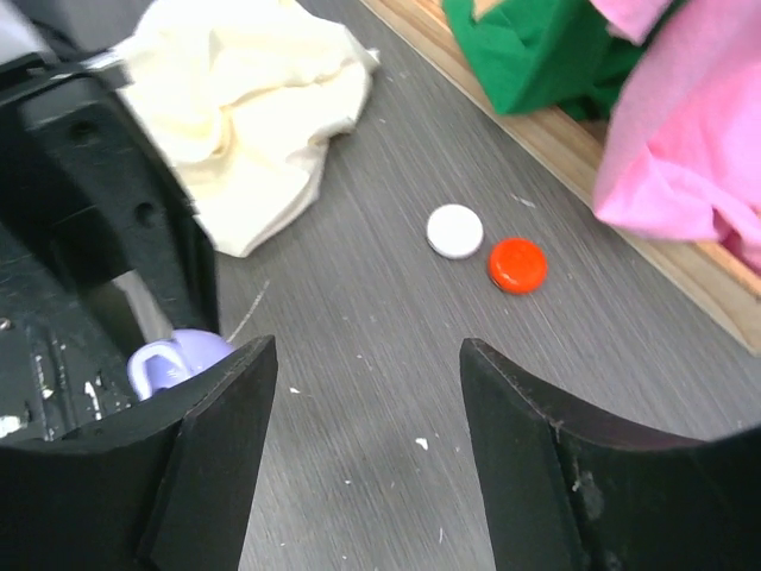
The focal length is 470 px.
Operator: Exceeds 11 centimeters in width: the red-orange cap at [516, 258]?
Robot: No.
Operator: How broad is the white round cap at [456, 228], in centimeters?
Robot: 4.8
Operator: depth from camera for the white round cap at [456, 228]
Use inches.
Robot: 16.0
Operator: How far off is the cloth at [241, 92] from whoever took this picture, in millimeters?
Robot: 380
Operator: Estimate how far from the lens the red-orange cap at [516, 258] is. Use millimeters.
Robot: 395
